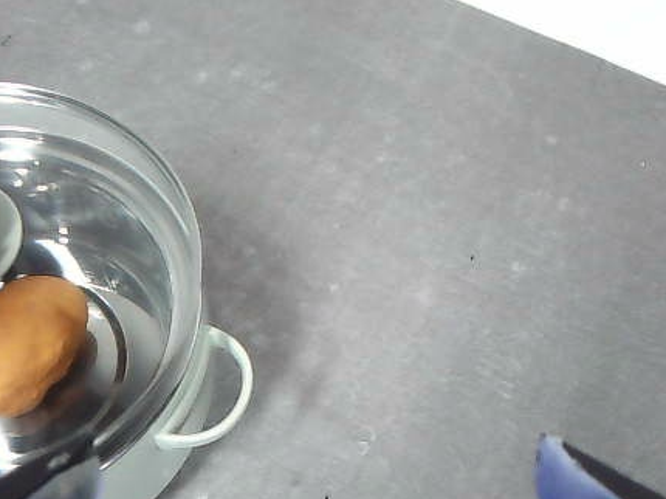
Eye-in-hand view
the potato seen at column 19, row 346 sideways correction	Left 172 millimeters
end effector to the potato seen at column 19, row 346 axial	253 millimeters
